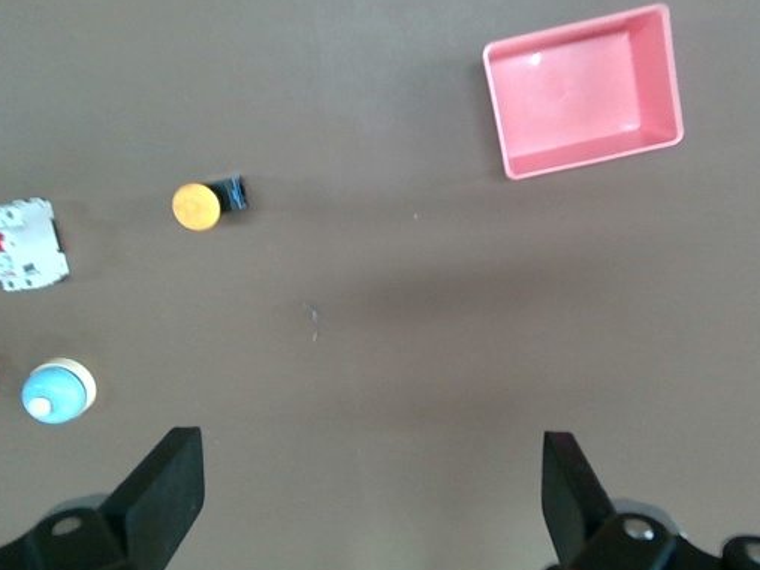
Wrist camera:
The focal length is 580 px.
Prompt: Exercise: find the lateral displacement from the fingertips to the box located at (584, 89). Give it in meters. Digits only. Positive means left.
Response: -0.164

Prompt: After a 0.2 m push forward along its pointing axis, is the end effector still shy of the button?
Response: Yes.

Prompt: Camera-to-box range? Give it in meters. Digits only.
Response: 0.517

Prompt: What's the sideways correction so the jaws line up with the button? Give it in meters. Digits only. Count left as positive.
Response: 0.167

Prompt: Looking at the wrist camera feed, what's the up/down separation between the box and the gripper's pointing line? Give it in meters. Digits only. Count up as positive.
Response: 0.149

